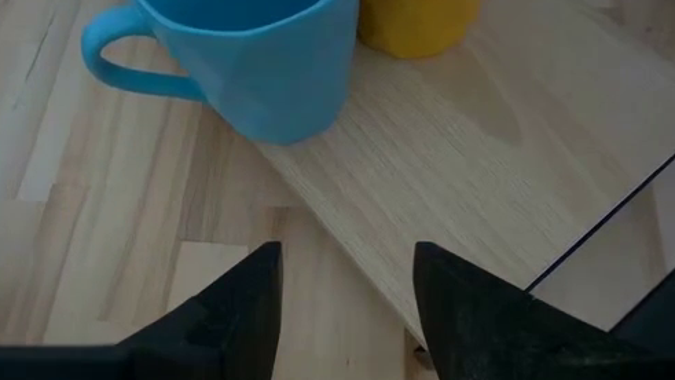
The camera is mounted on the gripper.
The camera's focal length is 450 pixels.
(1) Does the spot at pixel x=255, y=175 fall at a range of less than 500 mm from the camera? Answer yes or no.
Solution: Yes
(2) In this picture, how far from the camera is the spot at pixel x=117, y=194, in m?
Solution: 0.270 m
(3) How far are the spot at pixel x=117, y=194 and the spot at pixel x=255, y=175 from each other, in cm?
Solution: 8.7 cm
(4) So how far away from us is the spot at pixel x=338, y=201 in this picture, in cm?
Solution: 20.7 cm
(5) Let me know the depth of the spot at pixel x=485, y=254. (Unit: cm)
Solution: 19.5 cm
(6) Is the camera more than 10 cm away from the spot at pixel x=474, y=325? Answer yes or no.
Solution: No
